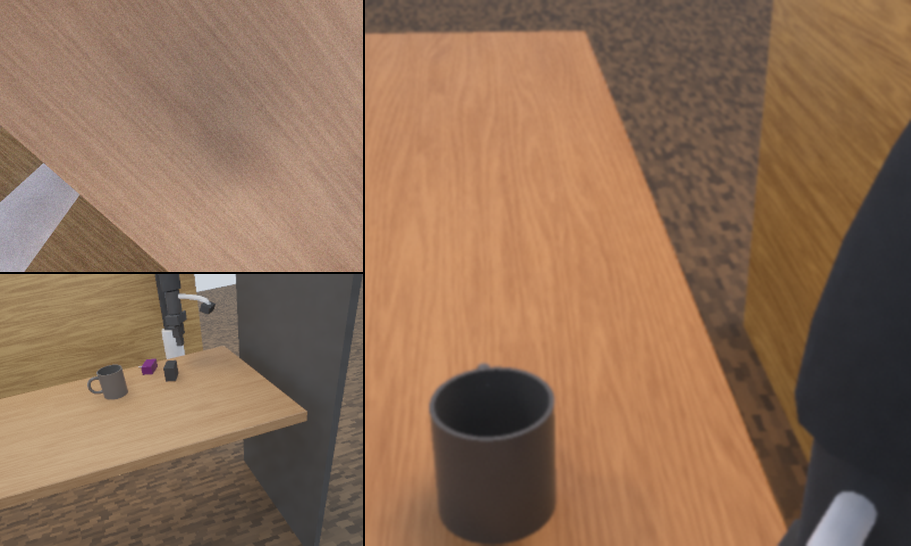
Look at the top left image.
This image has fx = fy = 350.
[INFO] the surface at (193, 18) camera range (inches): 6
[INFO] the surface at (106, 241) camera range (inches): 28
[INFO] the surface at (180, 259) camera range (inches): 8
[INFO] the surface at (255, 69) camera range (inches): 7
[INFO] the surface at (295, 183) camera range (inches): 7
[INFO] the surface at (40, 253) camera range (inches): 23
